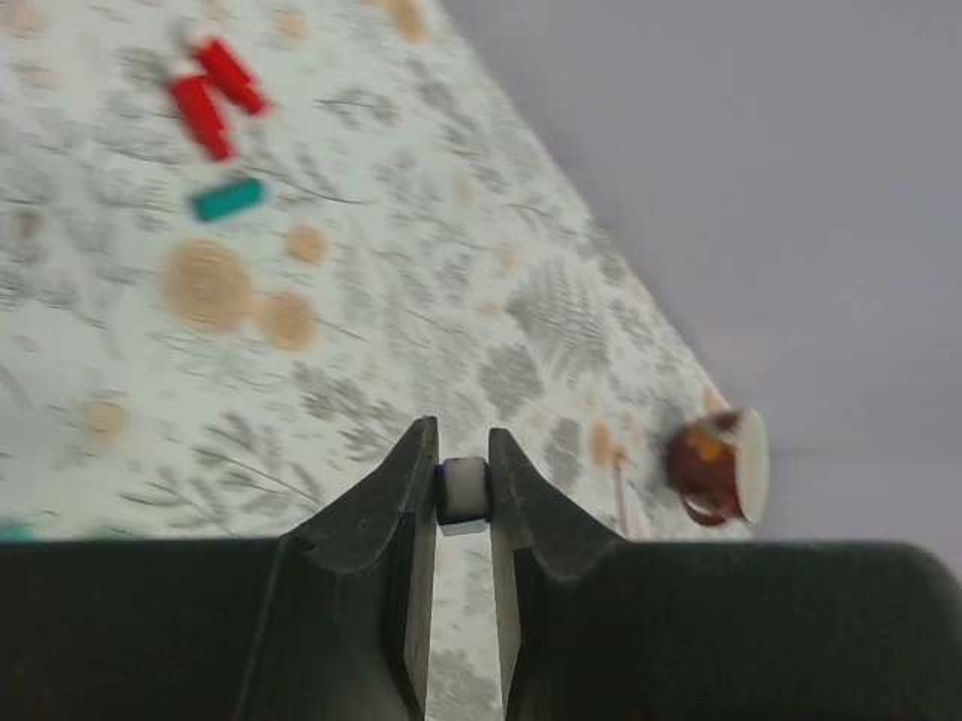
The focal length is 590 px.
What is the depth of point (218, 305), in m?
0.250
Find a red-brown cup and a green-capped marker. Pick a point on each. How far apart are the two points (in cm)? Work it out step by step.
Red-brown cup: pixel (716, 461), depth ~ 55.7 cm
Green-capped marker: pixel (215, 203), depth ~ 24.2 cm
Gap in the image plane ~ 37.4 cm
Depth gap = 55.7 - 24.2 = 31.5 cm
Total distance = sqrt(gap in the image plane**2 + depth gap**2) = sqrt(37.4**2 + 31.5**2) = 48.9 cm
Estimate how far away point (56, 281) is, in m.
0.204
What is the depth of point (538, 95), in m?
0.429
